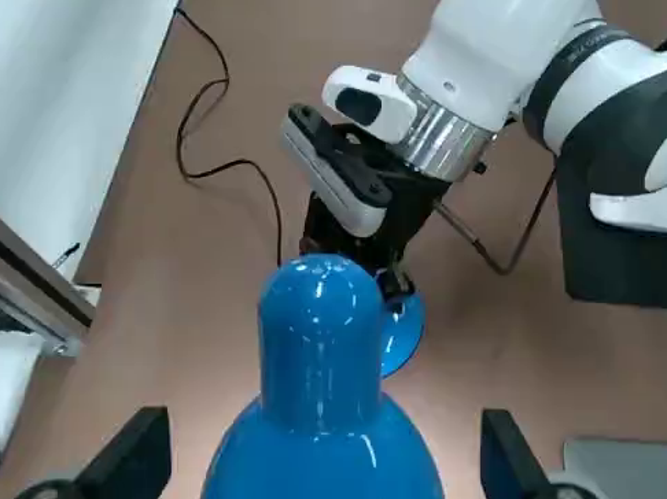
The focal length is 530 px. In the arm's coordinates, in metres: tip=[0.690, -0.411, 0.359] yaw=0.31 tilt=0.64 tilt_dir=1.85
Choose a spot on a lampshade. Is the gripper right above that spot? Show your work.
Lampshade: pixel (323, 458)
Going straight down, the gripper lands at: (329, 424)
Gap right in the picture ~ -0.002 m
Gap up in the picture ~ -0.009 m
Picture right, in the arm's axes = (cos(yaw), sin(yaw)) = (cos(0.31), sin(0.31)) = (0.952, 0.305)
Picture up, in the arm's axes = (-sin(yaw), cos(yaw)) = (-0.305, 0.952)
Move = gap right * picture right + gap up * picture up = -0.002 * (0.952, 0.305) + (-0.009) * (-0.305, 0.952) = (0.001, -0.009) m
Target = tip + move = (0.690, -0.411) + (0.001, -0.009) = (0.691, -0.420) m
Distance to move = sqrt(0.001**2 + (-0.009)**2) = 0.009 m
Lined up (within 0.02 m)? 0.009 < 0.02, so yes
